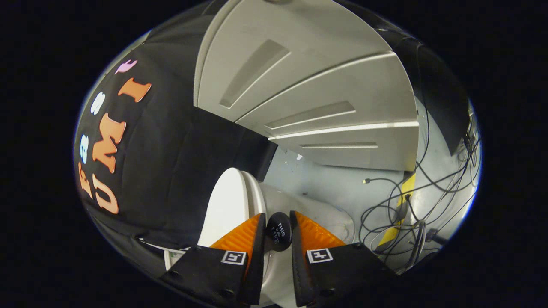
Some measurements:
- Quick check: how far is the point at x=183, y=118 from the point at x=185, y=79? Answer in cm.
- 32.2 cm.
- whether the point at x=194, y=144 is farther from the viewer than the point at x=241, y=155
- No.
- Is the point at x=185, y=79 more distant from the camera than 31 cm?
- Yes.
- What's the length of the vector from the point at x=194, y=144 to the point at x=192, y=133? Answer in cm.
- 8.8 cm.
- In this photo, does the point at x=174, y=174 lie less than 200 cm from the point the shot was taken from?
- Yes.
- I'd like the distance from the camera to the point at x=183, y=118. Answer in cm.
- 73.6 cm.
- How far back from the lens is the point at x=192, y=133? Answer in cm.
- 81.1 cm.
